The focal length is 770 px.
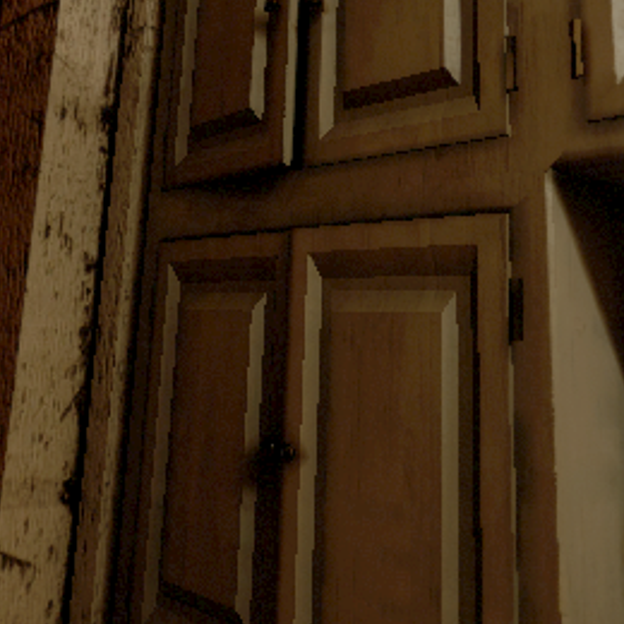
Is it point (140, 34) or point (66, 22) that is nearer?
point (66, 22)

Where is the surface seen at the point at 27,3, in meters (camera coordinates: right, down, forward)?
(-0.51, -0.55, 1.26)

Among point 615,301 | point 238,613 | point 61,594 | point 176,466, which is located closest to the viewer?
point 615,301

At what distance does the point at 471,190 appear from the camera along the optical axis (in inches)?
34.8

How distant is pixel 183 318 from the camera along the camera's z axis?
3.83 feet

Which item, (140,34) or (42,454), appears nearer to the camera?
(42,454)

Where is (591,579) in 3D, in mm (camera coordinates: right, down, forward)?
(266, 250, 858)

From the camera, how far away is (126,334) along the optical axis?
1.26 meters

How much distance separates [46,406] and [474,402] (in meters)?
0.67

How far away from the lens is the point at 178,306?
1.20m

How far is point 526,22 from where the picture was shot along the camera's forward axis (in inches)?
33.4

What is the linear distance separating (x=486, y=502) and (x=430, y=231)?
0.29 m

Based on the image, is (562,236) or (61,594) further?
(61,594)

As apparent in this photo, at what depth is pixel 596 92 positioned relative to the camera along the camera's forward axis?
792mm

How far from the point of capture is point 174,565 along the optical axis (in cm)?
114

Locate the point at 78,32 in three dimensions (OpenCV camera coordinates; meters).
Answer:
(-0.40, -0.48, 1.22)

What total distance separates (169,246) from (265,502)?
410 mm

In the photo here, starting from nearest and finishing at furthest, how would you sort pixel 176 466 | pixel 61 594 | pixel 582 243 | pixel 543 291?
pixel 543 291 → pixel 582 243 → pixel 176 466 → pixel 61 594

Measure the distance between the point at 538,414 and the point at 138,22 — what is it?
927mm

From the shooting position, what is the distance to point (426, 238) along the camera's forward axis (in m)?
0.90

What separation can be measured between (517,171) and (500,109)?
0.07 metres

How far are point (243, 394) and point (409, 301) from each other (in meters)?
0.29

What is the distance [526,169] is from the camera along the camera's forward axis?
0.84 metres
